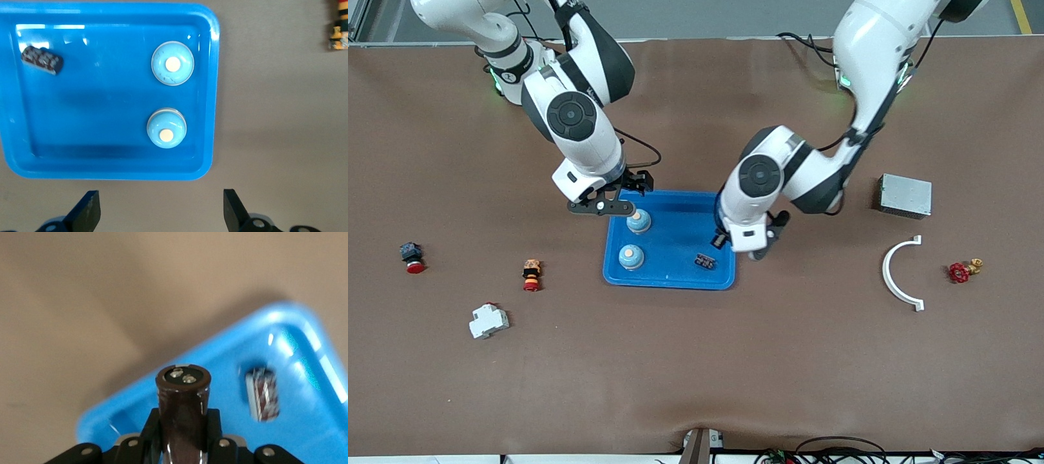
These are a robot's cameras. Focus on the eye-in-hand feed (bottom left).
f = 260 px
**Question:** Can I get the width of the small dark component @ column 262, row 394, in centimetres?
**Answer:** 2.8

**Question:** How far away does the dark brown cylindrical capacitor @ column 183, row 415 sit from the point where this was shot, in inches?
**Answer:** 5.2

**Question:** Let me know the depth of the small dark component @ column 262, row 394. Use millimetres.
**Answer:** 238

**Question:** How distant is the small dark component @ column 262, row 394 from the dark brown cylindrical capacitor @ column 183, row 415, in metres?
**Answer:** 0.126

